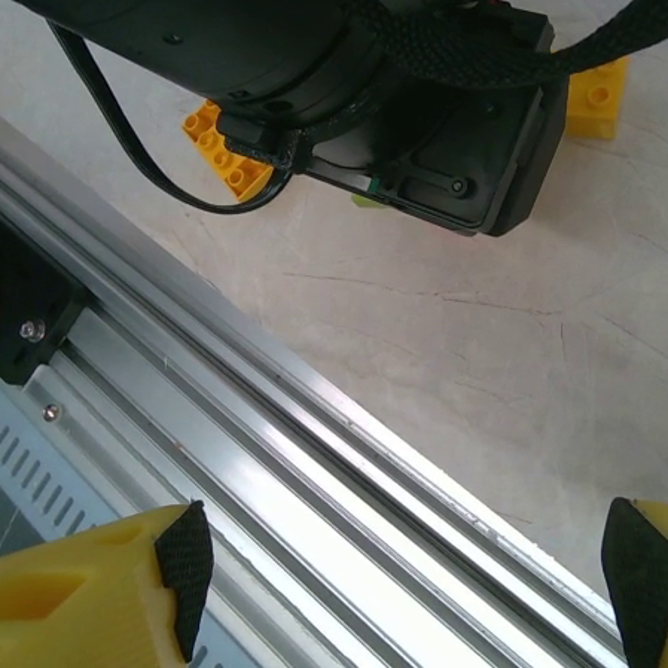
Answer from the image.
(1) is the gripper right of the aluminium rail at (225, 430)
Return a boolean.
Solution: True
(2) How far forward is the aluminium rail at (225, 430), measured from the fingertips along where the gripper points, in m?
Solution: 0.169 metres or so.
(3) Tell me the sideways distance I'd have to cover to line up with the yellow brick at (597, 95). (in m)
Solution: That's 0.083 metres to the right.
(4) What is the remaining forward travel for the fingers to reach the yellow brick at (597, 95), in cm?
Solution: Around 19.7 centimetres to go.
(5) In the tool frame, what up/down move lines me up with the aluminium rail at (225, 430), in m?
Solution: Shift 0.110 metres down.
